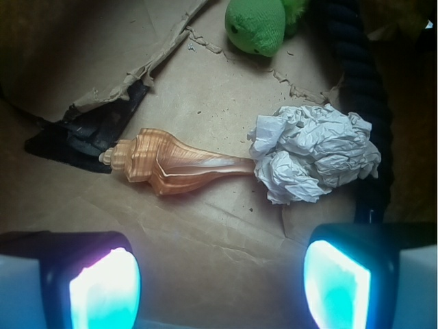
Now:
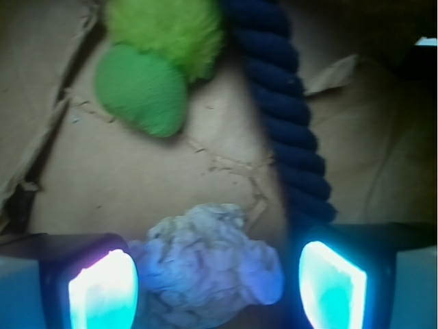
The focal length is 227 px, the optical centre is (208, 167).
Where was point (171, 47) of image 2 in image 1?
out of view
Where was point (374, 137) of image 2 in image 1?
out of view
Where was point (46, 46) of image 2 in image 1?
out of view
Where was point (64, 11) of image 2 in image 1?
out of view
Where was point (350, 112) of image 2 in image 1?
out of view
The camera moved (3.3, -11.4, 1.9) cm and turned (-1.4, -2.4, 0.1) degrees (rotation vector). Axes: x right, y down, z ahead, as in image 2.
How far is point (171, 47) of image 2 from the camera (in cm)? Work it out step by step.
Same point in image 1: out of view, so can't triangulate
Depth ~ 7.5 cm
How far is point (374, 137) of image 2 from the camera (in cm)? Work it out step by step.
Same point in image 1: out of view, so can't triangulate
Depth ~ 9.5 cm
